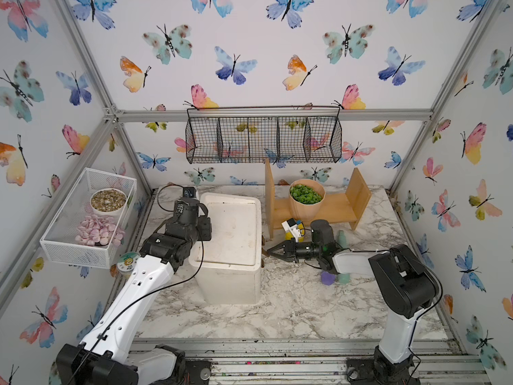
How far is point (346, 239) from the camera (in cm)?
104.6
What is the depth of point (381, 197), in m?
1.207
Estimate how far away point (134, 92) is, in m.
0.907
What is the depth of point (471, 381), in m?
0.744
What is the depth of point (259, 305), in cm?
88.8
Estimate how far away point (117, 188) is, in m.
0.757
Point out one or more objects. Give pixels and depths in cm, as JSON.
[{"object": "pink petal pile", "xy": [93, 230], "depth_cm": 63.8}, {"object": "white bowl of nuts", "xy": [104, 201], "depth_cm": 73.2}]
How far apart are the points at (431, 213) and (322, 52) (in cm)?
71.2
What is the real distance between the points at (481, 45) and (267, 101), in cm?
66.3
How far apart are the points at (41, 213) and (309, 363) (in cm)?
84.5
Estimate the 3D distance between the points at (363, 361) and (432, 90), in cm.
93.8
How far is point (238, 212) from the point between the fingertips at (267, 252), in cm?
17.2
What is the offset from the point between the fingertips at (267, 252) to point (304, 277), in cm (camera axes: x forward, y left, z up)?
7.9, -14.0, -10.4
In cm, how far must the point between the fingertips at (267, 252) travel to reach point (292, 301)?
19.5
